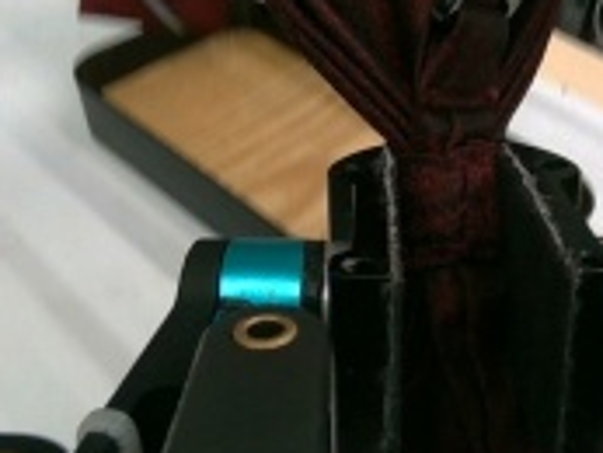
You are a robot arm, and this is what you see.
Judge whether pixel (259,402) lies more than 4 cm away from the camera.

Yes

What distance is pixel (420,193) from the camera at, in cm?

11.3 cm

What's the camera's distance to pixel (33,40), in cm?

37.7 cm

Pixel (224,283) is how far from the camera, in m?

0.086 m

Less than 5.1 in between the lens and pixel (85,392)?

No

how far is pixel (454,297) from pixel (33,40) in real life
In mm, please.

324 mm

